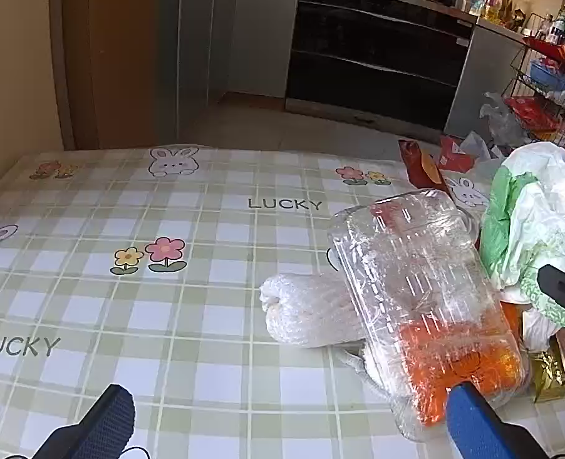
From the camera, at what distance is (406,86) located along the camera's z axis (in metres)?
1.934

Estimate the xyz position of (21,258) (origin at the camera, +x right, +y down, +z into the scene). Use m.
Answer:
(-0.290, 0.023, 0.357)

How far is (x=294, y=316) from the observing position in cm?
26.4

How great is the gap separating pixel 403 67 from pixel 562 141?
3.003ft

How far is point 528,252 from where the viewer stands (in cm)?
23.3

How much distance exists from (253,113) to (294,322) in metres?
1.912

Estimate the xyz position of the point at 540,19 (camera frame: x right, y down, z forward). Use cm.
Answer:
(128.3, -112.1, 141.8)

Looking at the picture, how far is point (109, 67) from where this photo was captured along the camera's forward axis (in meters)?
0.717

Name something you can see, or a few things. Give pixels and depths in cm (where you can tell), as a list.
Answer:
- gold wrapper [550, 376]: 28.0 cm
- checked table [165, 310]: 32.8 cm
- orange label [467, 361]: 23.6 cm
- white foam net sleeve [309, 310]

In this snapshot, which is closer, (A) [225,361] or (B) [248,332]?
(A) [225,361]

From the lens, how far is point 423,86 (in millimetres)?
1914

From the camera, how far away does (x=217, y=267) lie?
37.9 cm

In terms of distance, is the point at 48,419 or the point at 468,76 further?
the point at 468,76

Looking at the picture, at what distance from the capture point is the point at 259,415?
258mm

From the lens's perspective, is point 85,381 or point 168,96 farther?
point 168,96

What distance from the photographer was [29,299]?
0.315m

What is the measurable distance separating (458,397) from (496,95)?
1.839 metres

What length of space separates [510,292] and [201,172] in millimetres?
412
